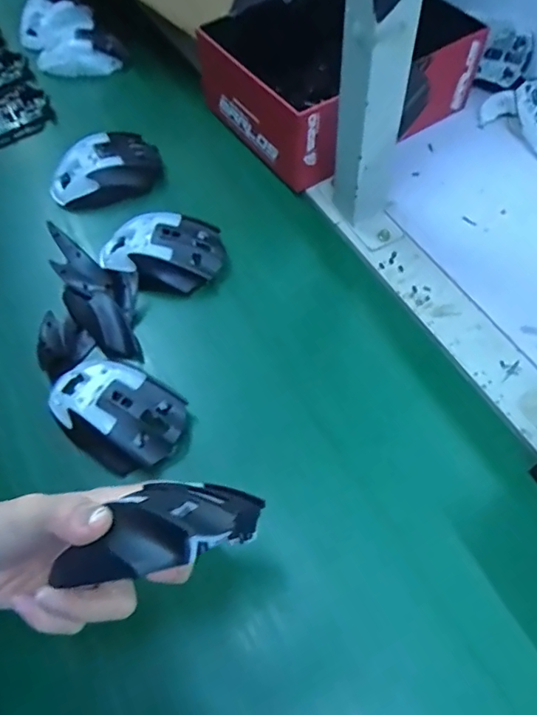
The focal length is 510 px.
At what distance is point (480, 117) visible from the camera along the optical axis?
56.4cm

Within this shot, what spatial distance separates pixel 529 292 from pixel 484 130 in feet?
0.711

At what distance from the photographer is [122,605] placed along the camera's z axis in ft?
0.872

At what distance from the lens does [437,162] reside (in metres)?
0.544

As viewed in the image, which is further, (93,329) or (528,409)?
(93,329)

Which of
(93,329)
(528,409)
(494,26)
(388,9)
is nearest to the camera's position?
(388,9)

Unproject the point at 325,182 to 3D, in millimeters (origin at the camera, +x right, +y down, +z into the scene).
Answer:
(58, -179, 523)

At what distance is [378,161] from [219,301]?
0.236 m

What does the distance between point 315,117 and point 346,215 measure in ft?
0.298

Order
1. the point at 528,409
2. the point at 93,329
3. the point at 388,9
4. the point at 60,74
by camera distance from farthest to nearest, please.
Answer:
the point at 60,74 > the point at 93,329 > the point at 528,409 > the point at 388,9

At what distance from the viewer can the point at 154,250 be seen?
1.499 ft

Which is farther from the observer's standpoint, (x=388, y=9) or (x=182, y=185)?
(x=182, y=185)

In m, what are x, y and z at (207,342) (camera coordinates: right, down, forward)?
(-0.067, -0.017, 0.567)

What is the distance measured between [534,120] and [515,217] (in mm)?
118

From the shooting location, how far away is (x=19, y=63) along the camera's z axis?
27.90 inches

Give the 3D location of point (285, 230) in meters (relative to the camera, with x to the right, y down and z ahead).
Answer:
(0.019, -0.142, 0.570)

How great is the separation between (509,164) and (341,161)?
20.7 cm

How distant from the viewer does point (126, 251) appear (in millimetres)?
463

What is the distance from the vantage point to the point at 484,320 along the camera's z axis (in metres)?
0.441

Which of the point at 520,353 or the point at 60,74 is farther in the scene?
the point at 60,74

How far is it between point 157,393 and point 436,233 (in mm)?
302

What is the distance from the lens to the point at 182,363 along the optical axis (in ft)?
1.772

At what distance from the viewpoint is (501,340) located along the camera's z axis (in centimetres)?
43.0
